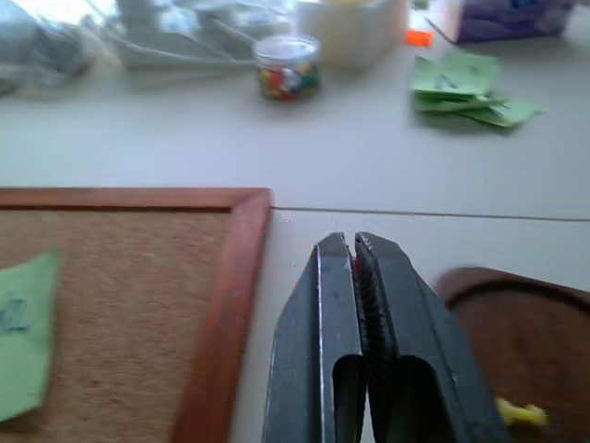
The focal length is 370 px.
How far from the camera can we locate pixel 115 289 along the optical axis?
0.179 m

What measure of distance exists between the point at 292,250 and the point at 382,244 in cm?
13.5

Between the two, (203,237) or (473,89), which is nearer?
(203,237)

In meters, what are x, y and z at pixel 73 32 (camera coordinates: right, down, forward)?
(-0.245, -0.209, 0.397)

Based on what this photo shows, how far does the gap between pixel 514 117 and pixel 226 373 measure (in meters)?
0.297

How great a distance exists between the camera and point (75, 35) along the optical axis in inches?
15.72

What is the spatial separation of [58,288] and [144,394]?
0.077 m

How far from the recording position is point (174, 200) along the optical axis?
0.220 metres

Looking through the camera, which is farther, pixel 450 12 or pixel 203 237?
pixel 450 12

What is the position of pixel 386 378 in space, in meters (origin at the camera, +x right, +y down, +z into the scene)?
(0.015, 0.026, 0.061)

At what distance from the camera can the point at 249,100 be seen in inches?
13.70

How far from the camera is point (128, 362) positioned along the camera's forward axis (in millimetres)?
153

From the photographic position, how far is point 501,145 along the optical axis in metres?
0.278

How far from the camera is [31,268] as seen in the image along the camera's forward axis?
190 millimetres

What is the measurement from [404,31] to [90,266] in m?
0.425

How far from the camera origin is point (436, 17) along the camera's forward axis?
464 millimetres

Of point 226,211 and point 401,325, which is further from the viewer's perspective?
point 226,211

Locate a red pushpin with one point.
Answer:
(354,264)
